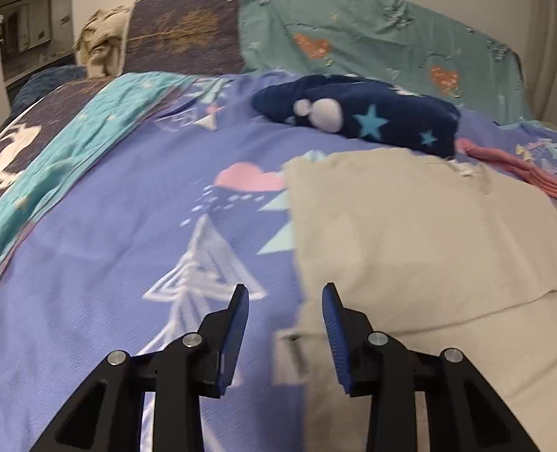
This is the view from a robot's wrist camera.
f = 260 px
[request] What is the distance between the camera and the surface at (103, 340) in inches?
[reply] 5.7 inches
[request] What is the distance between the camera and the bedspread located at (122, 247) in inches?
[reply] 8.6 inches
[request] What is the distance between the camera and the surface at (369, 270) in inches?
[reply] 6.7 inches
